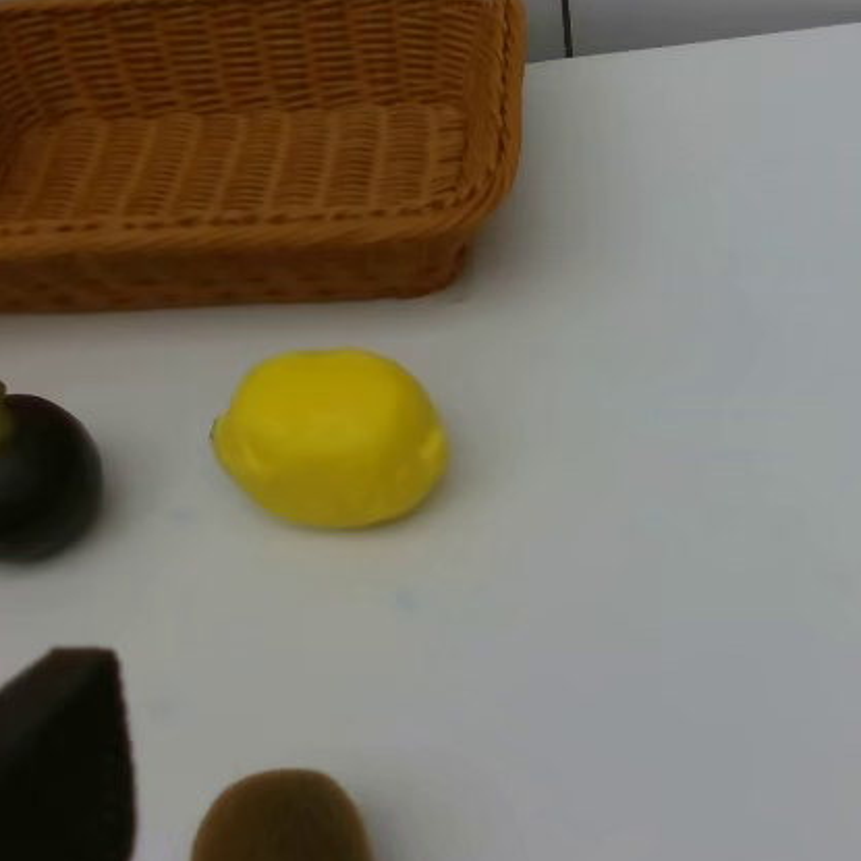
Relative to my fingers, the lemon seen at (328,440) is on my left.
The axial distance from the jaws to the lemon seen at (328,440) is 29.6 centimeters.
